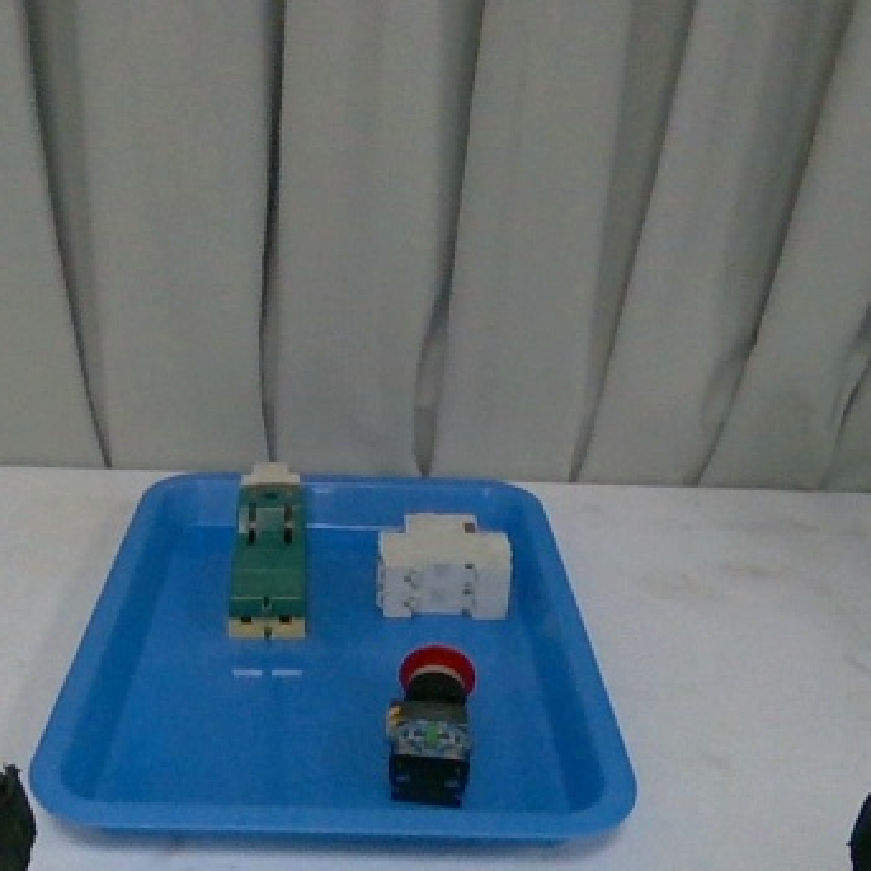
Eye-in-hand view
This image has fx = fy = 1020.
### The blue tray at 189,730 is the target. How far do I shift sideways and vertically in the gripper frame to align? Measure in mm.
79 to the left / 252 down

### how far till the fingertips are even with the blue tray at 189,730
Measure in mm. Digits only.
319

